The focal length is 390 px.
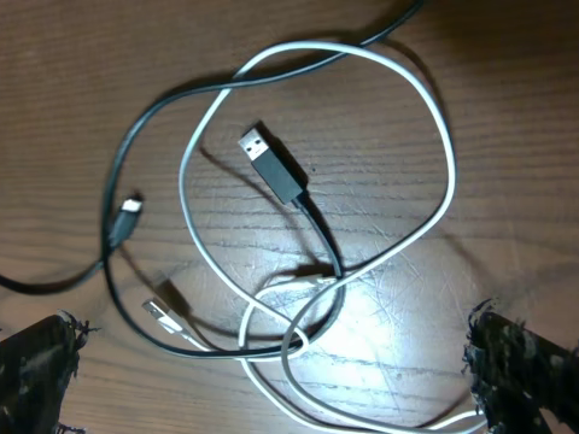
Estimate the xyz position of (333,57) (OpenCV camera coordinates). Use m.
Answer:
(0.019, -0.070, 0.173)

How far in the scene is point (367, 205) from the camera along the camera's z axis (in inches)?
7.63

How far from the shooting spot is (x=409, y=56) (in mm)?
170

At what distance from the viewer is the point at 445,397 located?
0.22 m

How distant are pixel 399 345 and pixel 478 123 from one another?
11.9 centimetres

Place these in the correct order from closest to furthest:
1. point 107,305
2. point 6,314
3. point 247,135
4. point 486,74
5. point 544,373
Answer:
1. point 544,373
2. point 486,74
3. point 247,135
4. point 107,305
5. point 6,314

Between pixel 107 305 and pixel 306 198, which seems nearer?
pixel 306 198

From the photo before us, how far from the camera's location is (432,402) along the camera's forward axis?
22.1 centimetres

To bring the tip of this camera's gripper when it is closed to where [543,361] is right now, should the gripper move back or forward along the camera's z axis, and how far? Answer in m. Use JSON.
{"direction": "back", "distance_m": 0.018}

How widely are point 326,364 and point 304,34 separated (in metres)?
0.18

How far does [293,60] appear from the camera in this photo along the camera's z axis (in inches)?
7.04

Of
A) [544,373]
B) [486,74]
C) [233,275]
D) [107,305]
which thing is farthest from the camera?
[107,305]

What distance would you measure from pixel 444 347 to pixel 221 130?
16.1cm

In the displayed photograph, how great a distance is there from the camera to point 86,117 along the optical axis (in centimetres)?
20.9

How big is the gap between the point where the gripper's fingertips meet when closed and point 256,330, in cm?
13.9

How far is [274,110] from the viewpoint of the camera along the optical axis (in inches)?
7.41

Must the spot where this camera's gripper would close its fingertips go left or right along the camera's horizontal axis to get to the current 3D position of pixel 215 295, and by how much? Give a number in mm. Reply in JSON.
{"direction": "left", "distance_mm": 38}

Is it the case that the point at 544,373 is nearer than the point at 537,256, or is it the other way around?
the point at 544,373

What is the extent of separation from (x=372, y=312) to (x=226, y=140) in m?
0.12

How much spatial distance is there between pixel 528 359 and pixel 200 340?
0.646 feet

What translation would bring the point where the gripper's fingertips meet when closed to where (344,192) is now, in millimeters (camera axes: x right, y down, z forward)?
(33, -46, 99)

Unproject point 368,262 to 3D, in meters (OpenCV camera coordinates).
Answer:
(0.040, 0.023, 0.203)

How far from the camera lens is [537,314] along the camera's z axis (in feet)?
0.64

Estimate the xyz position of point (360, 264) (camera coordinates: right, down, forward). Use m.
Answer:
(0.036, 0.024, 0.204)

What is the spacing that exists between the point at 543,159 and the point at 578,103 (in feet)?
0.08

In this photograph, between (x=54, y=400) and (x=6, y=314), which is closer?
(x=54, y=400)

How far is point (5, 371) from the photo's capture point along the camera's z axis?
0.06 metres
